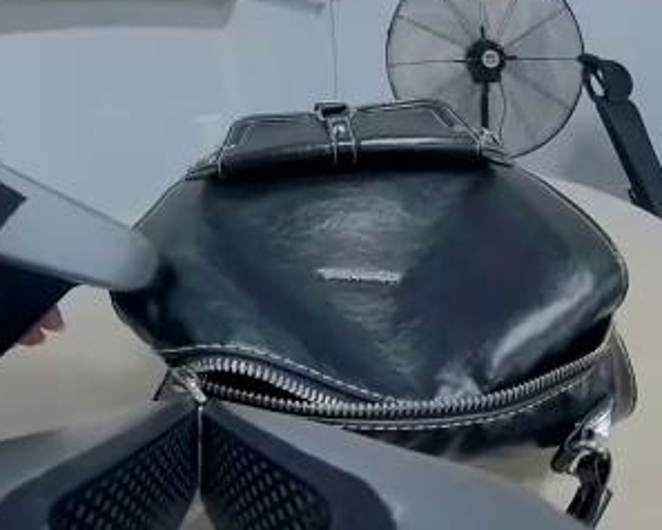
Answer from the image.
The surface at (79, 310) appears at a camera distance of 263mm.
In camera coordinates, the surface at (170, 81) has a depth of 1007mm.
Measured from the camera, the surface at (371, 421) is 114mm away.
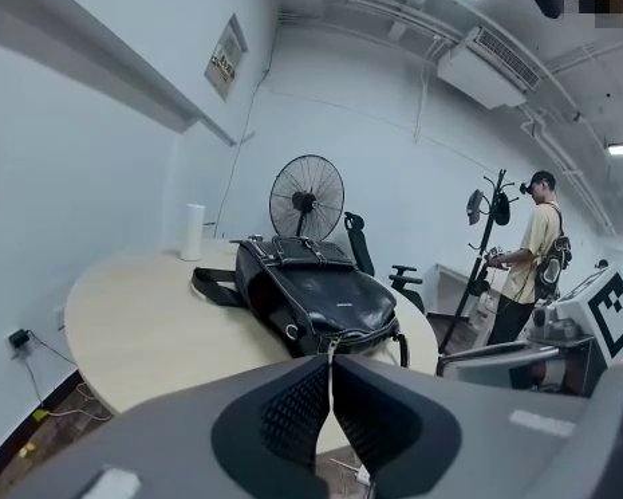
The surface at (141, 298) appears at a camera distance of 325mm.
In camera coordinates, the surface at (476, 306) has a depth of 2257mm.
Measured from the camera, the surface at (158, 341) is 241mm away.
